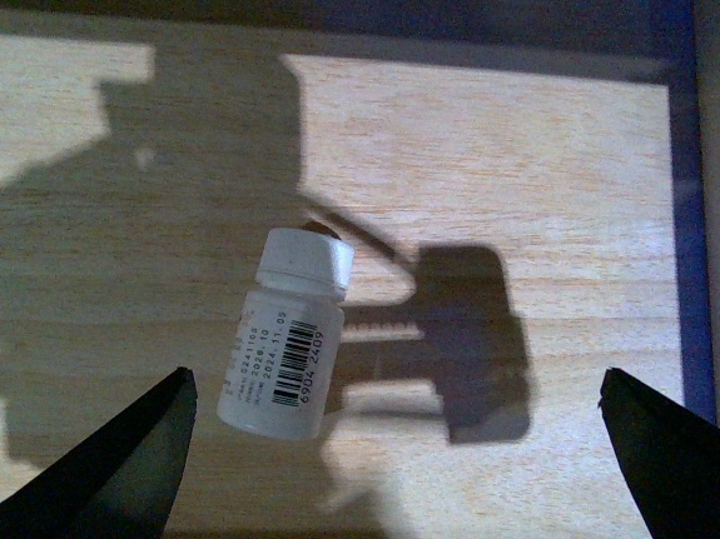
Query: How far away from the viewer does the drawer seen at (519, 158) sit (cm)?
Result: 16.6 cm
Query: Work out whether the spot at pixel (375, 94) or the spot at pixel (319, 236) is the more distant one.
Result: The spot at pixel (375, 94)
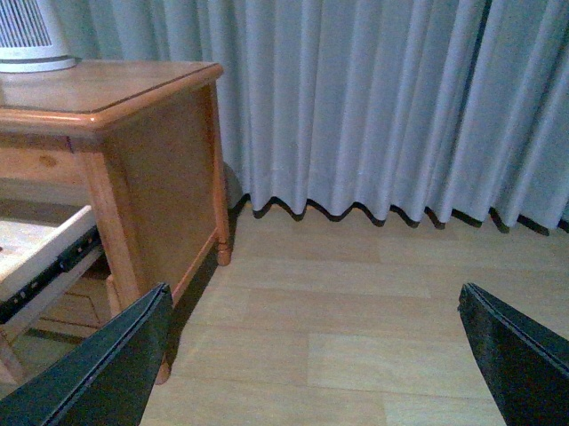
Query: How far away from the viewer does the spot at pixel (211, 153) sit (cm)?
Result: 75.7 cm
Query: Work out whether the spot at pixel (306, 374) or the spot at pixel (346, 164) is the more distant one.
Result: The spot at pixel (346, 164)
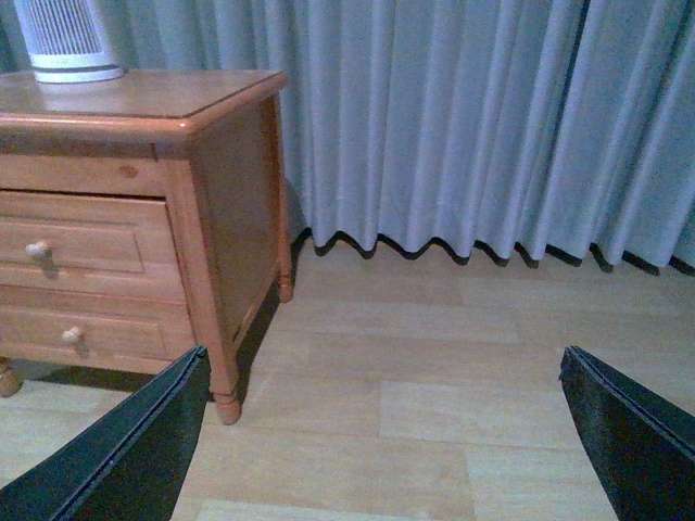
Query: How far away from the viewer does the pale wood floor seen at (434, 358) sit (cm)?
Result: 86.5 cm
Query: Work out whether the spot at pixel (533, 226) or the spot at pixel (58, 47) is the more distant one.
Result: The spot at pixel (533, 226)
